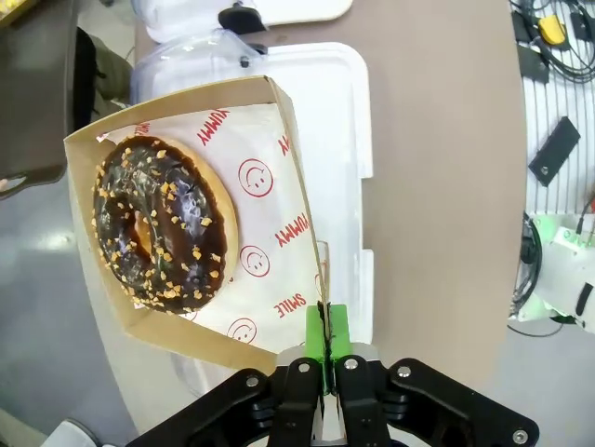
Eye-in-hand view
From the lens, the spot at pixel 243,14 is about 14.3 inches away.
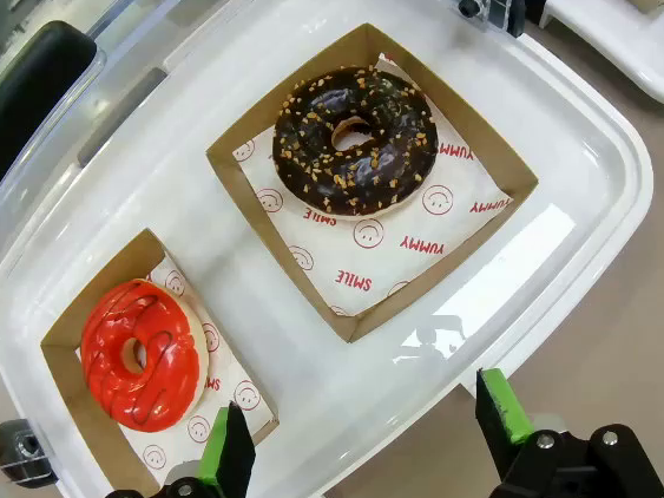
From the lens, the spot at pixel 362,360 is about 9.2 inches away.
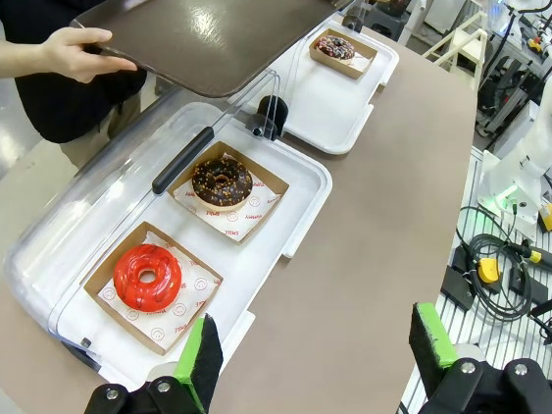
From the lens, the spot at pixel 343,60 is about 30.2 inches away.
